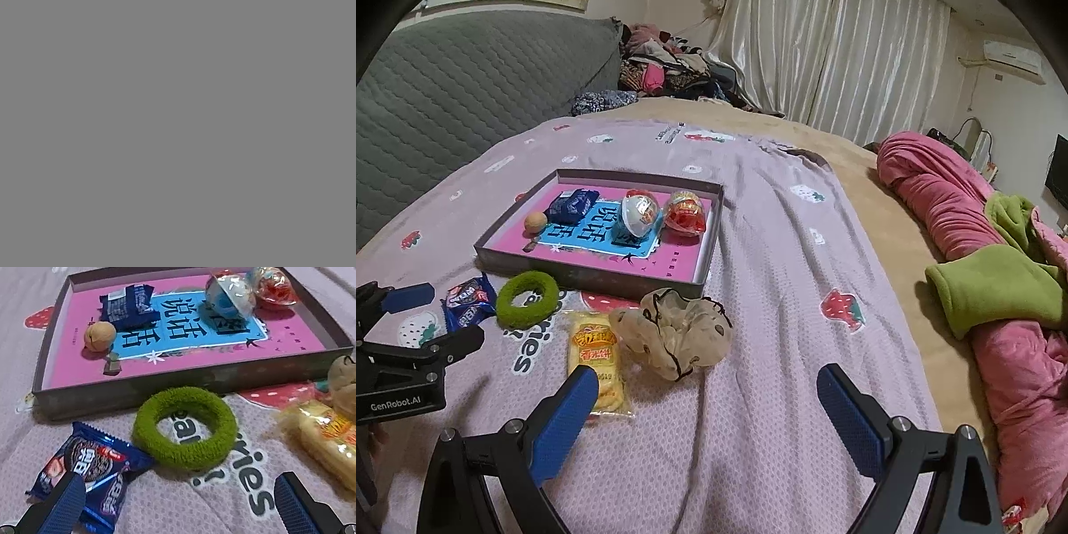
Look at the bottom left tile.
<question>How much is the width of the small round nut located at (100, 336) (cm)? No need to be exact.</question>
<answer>3 centimetres</answer>
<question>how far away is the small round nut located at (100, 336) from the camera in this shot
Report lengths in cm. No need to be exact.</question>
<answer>26 centimetres</answer>
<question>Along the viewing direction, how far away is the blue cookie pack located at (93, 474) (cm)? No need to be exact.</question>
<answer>17 centimetres</answer>
